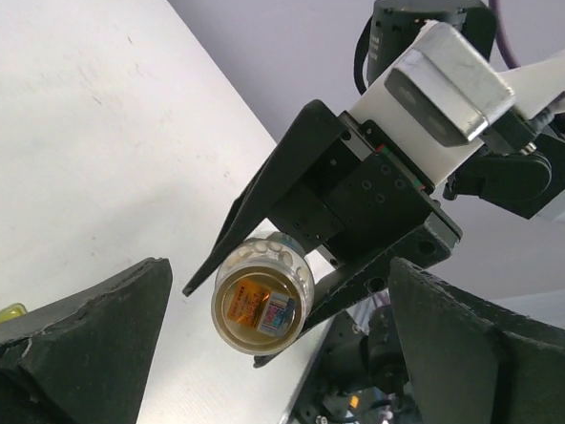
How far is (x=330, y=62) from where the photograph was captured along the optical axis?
2.099 feet

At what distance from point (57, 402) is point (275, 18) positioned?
680 mm

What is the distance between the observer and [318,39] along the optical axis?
63.3 centimetres

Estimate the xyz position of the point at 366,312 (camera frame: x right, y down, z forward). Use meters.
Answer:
(0.139, 0.168, 0.620)

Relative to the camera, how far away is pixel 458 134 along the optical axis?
143mm

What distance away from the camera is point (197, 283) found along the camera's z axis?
20.4 centimetres

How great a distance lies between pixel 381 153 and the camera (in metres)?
0.182

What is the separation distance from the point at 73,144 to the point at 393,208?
1.134 ft

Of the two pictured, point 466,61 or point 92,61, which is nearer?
point 466,61

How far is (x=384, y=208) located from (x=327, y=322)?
1.252 feet

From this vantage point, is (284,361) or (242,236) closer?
(242,236)

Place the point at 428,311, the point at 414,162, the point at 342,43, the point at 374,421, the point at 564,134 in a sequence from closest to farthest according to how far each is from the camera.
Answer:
1. the point at 428,311
2. the point at 414,162
3. the point at 564,134
4. the point at 374,421
5. the point at 342,43

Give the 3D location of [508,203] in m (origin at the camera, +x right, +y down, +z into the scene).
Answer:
(0.152, -0.005, 0.253)

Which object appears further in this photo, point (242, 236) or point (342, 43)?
point (342, 43)

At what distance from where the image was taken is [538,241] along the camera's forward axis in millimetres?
624

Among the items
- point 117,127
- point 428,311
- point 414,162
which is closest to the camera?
point 428,311

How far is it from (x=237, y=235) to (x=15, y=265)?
21.9 centimetres

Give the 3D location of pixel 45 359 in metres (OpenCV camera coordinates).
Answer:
(-0.046, 0.029, 0.071)

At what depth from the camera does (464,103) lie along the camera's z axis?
13.8cm

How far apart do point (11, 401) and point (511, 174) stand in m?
0.262

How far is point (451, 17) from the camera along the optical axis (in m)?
0.205

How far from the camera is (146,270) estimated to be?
0.124 metres

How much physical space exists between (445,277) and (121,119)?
61.8cm
